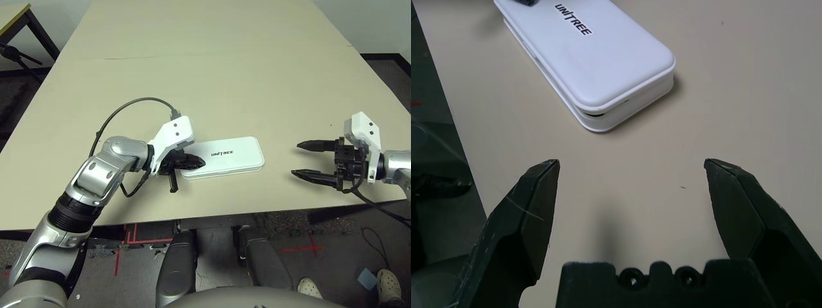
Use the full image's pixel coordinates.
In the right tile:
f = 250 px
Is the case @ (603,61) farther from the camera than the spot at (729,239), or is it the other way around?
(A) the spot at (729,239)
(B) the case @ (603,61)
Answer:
B
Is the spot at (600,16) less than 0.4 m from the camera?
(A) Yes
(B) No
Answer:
A
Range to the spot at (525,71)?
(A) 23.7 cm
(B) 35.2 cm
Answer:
A
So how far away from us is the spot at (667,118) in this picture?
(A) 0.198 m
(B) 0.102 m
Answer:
A
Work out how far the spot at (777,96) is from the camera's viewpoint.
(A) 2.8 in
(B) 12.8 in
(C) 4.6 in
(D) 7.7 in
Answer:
D
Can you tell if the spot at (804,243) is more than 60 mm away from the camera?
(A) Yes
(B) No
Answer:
A
